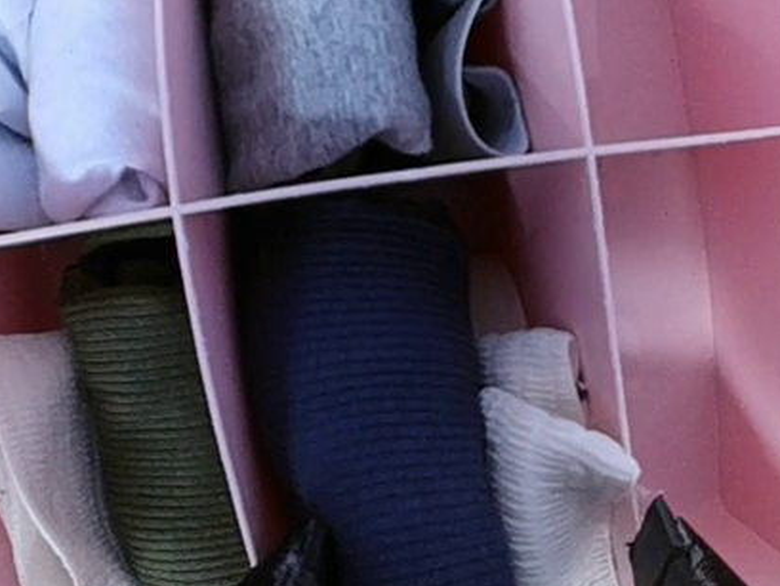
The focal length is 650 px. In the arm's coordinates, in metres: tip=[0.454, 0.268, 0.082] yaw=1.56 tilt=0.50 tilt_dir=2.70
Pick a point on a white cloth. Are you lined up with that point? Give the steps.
White cloth: at (31, 436)
Where the gripper would land: (488, 554)
Gap right in the picture ≈ -0.078 m
Gap up in the picture ≈ 0.016 m
Picture right, in the arm's axes = (cos(yaw), sin(yaw)) = (cos(1.56), sin(1.56)) = (0.011, 1.000)
Picture up, in the arm's axes = (-sin(yaw), cos(yaw)) = (-1.000, 0.011)
Move = gap right · picture right + gap up · picture up = -0.078 · (0.011, 1.000) + 0.016 · (-1.000, 0.011) = (-0.017, -0.078) m
New position = tip + move = (0.454, 0.268) + (-0.017, -0.078) = (0.437, 0.190) m
Length of the move = √((-0.017)² + (-0.078)²) = 0.080 m
Lined up (within 0.02 m)? 0.080 ≥ 0.02, so no
